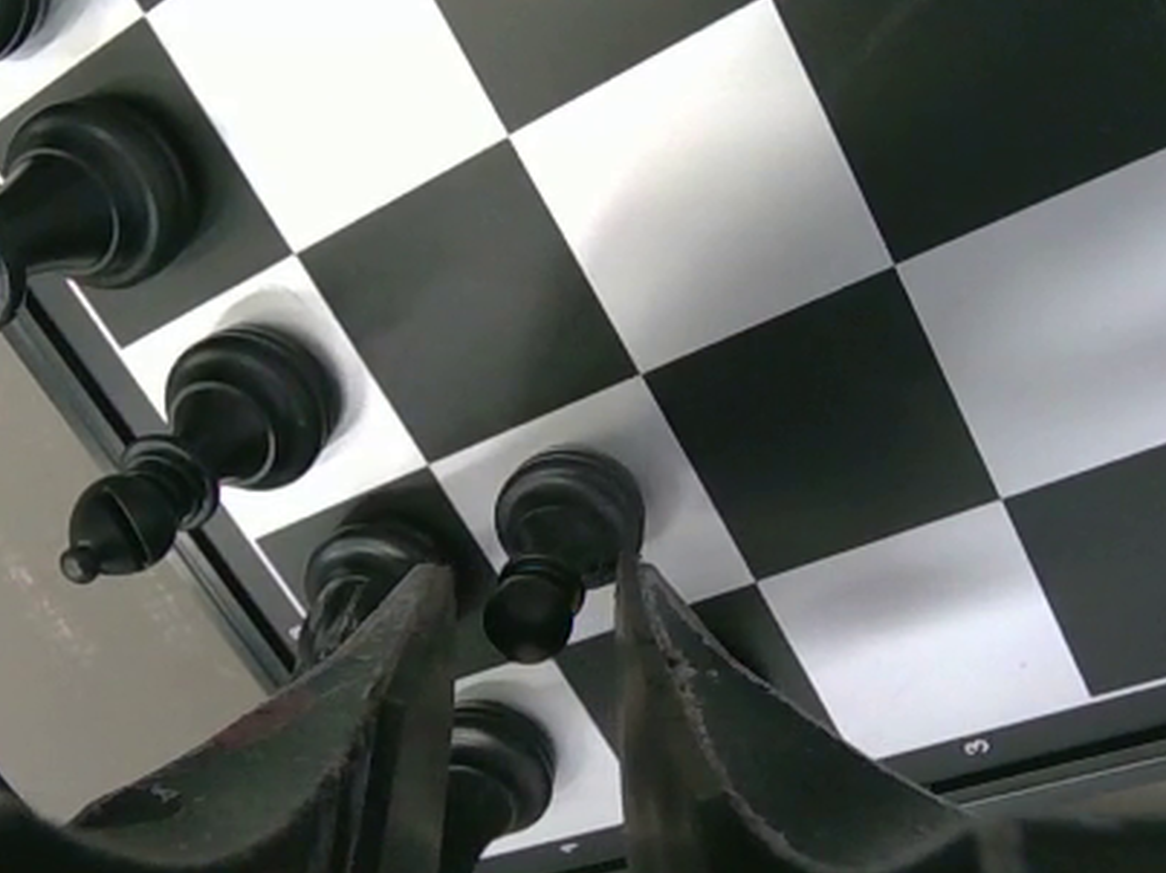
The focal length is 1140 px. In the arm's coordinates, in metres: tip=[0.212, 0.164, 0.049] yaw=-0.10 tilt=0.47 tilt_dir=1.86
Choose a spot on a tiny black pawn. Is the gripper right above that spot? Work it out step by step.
Tiny black pawn: at (568, 513)
Spot straight below the gripper: (535, 588)
Offset right in the image ≈ 0.003 m
Offset up in the image ≈ 0.007 m
Image right, in the arm's axes = (cos(yaw), sin(yaw)) = (cos(-0.10), sin(-0.10)) = (0.995, -0.100)
Image up, in the arm's axes = (-sin(yaw), cos(yaw)) = (0.100, 0.995)
Move = offset right · image right + offset up · image up = 0.003 · (0.995, -0.100) + 0.007 · (0.100, 0.995) = (0.004, 0.007) m
New position = tip + move = (0.212, 0.164) + (0.004, 0.007) = (0.216, 0.171) m
Length of the move = √(0.004² + 0.007²) = 0.008 m
Lined up (within 0.02 m)? 0.008 < 0.02, so yes
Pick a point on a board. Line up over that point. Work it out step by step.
Board: at (941, 148)
Spot straight below the gripper: (535, 588)
Offset right in the image ≈ 0.046 m
Offset up in the image ≈ 0.056 m
Image right, in the arm's axes = (cos(yaw), sin(yaw)) = (cos(-0.10), sin(-0.10)) = (0.995, -0.100)
Image up, in the arm's axes = (-sin(yaw), cos(yaw)) = (0.100, 0.995)
Move = offset right · image right + offset up · image up = 0.046 · (0.995, -0.100) + 0.056 · (0.100, 0.995) = (0.051, 0.051) m
New position = tip + move = (0.212, 0.164) + (0.051, 0.051) = (0.263, 0.215) m
Length of the move = √(0.051² + 0.051²) = 0.072 m
Lined up before the move (within 0.02 m)? 0.072 ≥ 0.02, so no
